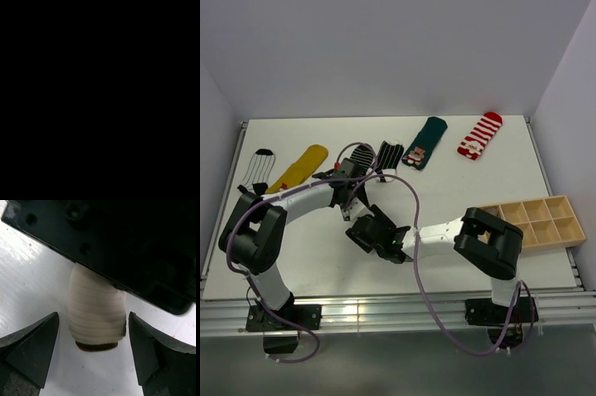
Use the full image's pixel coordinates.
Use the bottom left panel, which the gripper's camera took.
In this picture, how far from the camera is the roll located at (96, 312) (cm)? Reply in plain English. Around 12.4 centimeters.
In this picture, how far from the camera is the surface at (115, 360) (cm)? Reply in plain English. Around 17.4 centimeters.
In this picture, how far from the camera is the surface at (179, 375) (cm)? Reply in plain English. Around 5.6 centimeters.
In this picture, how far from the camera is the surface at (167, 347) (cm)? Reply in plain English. Around 7.2 centimeters.
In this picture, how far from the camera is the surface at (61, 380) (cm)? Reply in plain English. Around 15.5 centimeters.
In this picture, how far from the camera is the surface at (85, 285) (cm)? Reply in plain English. Around 12.0 centimeters.
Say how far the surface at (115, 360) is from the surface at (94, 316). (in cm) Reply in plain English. Roughly 7.6 centimeters in a straight line.
